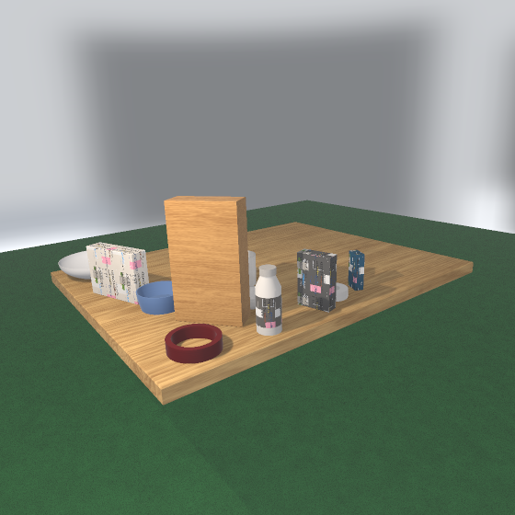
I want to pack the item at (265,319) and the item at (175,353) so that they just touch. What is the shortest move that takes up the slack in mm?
71
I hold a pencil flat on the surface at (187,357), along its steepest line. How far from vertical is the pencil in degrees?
0
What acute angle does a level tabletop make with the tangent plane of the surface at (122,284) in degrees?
90
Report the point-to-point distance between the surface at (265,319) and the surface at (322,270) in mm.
160
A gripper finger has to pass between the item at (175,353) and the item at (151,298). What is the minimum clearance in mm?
112
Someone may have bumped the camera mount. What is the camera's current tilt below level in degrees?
17
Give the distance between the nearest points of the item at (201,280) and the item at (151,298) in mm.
10
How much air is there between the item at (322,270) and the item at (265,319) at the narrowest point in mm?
103
